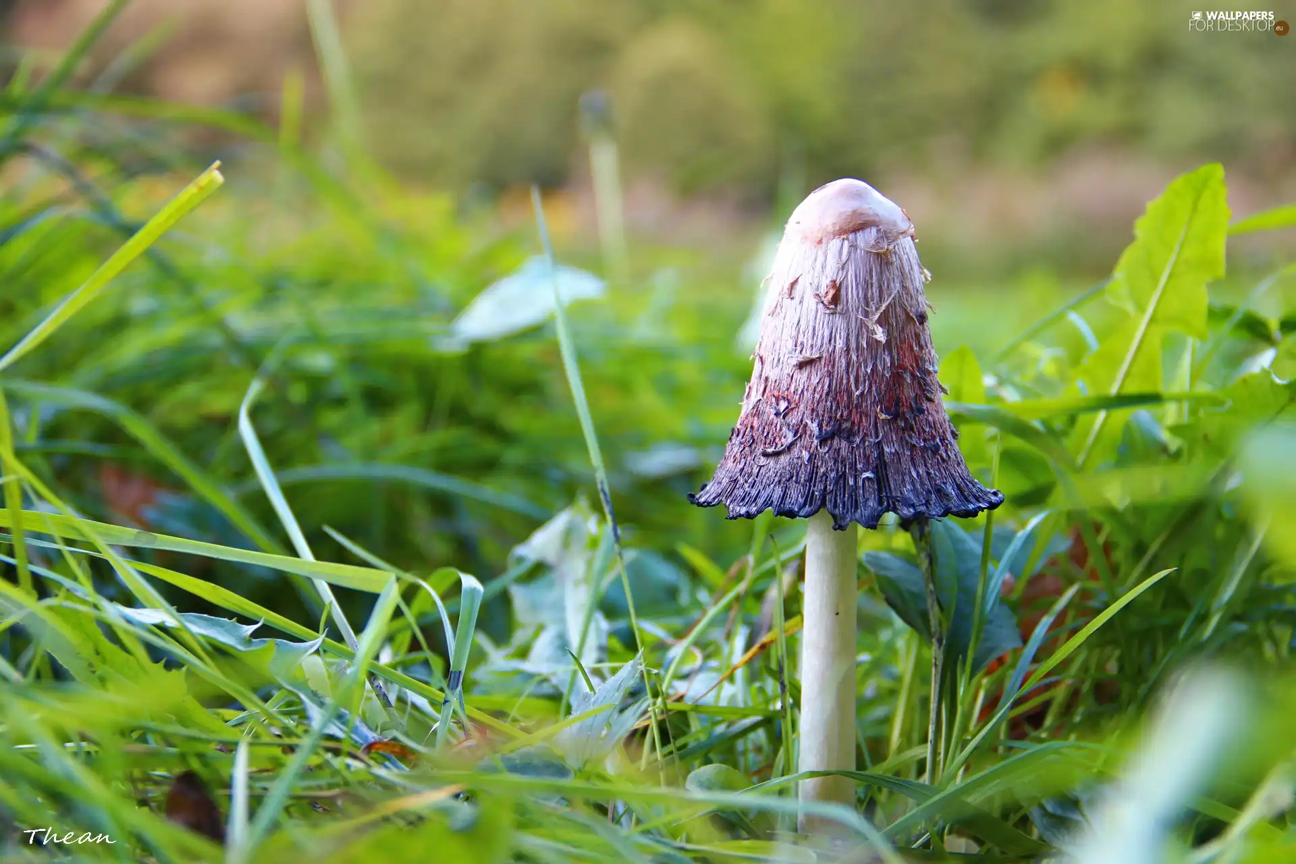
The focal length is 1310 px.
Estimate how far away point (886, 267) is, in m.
0.229
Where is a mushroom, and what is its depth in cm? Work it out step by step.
Position in the image: (845, 433)
Edge pixels: (819, 827), (850, 179)
Size in pixels = √((850 - 819)² + (827 - 179)²) = 649 px
Real size ≈ 11.3 cm
Distance from the camera = focal length × real size / size in pixels = 1310 × 11.3 / 649 = 22.8 cm
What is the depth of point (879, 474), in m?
0.225
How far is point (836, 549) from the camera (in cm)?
23.7
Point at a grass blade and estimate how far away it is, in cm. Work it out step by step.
Position in the image: (283, 508)
Edge pixels: (244, 397), (353, 648)
Size in pixels = √((353 - 244)² + (648 - 397)²) = 274 px
Real size ≈ 5.5 cm
Distance from the camera = focal length × real size / size in pixels = 1310 × 5.5 / 274 = 26.3 cm
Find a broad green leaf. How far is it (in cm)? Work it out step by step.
Position in the image: (1177, 254)
Edge pixels: (1153, 324), (1205, 166)
Size in pixels = √((1205 - 1153)² + (324 - 166)²) = 166 px
Real size ≈ 3.5 cm
Distance from the camera = focal length × real size / size in pixels = 1310 × 3.5 / 166 = 27.6 cm
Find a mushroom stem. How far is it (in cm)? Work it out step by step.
Position in the image: (828, 666)
Edge pixels: (826, 511), (826, 829)
Size in pixels = 829 - 511 = 318 px
Real size ≈ 5.8 cm
Distance from the camera = focal length × real size / size in pixels = 1310 × 5.8 / 318 = 23.9 cm
